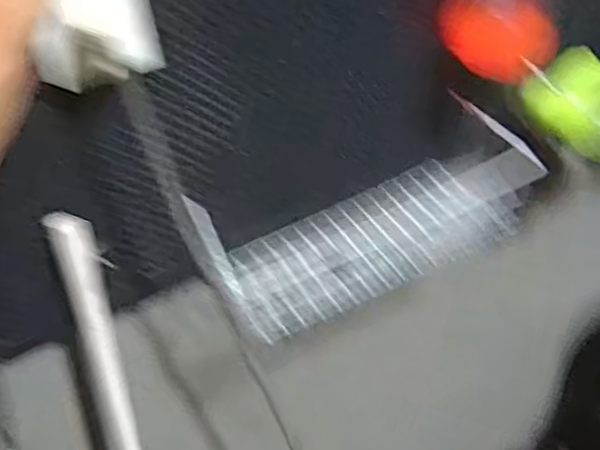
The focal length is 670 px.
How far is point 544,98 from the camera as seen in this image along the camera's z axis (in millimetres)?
817

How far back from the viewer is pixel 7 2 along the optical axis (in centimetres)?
35.0

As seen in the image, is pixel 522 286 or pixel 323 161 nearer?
pixel 323 161

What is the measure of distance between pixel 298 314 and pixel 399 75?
0.310 meters

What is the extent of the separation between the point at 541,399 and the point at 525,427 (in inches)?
3.37

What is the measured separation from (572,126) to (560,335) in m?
0.805

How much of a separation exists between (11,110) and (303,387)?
121.1 cm

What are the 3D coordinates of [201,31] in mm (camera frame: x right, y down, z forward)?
(-98, -191, 672)

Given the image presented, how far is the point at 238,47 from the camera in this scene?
27.90 inches

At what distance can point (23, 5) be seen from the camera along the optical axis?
0.356 m

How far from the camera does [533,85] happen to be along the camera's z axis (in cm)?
82.1

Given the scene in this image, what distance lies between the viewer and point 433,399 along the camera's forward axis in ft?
5.219

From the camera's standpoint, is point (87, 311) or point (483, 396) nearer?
point (87, 311)

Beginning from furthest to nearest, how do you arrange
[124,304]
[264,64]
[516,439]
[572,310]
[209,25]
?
[516,439] → [572,310] → [124,304] → [264,64] → [209,25]

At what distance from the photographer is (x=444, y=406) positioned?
1.600 metres

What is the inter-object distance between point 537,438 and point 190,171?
1242 mm

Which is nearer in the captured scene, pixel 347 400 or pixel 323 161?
pixel 323 161

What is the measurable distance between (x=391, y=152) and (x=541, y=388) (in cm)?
93.5

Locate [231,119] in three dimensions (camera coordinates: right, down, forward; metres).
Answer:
(-0.078, -0.120, 0.770)

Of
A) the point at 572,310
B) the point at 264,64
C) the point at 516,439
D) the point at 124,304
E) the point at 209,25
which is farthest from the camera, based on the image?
the point at 516,439

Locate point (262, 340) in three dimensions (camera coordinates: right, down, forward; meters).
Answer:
(-0.041, 0.129, 0.753)

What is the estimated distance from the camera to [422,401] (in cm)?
159.5

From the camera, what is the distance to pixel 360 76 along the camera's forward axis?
0.789m
